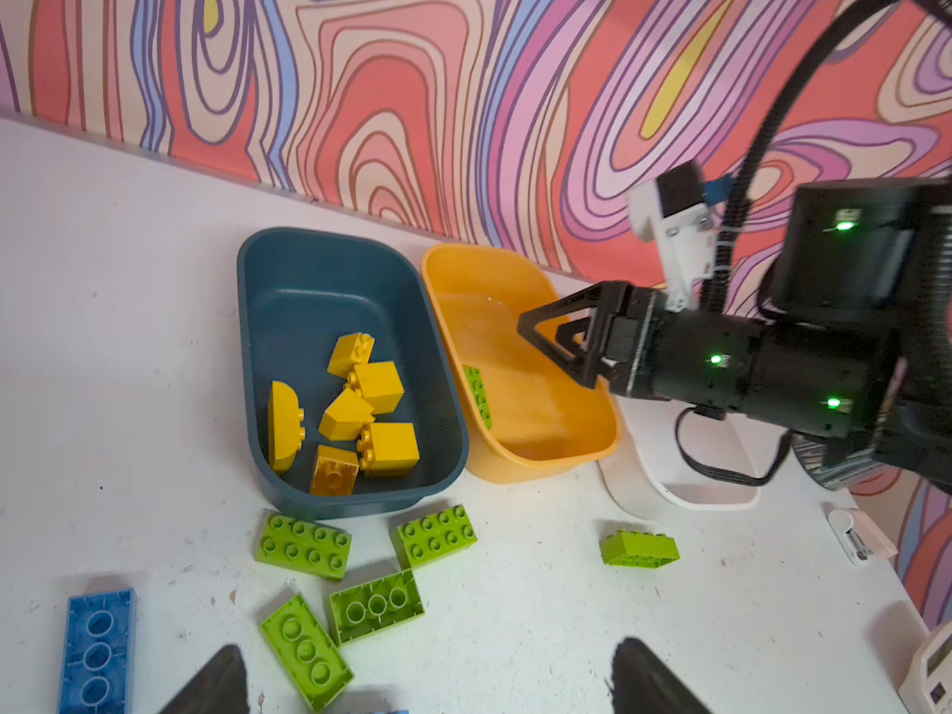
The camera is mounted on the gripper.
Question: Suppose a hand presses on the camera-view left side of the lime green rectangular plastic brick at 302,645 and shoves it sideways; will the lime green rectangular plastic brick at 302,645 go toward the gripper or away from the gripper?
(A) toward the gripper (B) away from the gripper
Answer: (A)

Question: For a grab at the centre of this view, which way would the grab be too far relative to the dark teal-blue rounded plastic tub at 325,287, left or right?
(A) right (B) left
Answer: (A)

